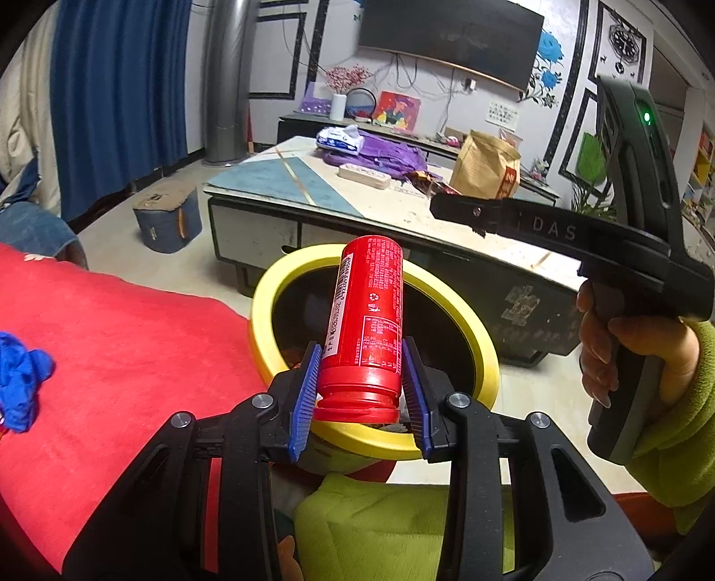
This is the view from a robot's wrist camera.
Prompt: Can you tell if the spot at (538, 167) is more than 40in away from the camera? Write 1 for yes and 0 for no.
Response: 1

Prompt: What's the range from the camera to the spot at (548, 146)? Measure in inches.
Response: 59.5in from the camera.

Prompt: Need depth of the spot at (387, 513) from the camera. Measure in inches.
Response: The spot at (387, 513) sits about 9.3in away.

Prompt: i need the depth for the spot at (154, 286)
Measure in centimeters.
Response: It's roughly 90.0cm from the lens.

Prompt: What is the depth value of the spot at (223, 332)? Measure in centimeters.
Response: The depth is 19.0cm.

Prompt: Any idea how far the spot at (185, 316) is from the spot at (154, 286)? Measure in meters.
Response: 0.995m or so.

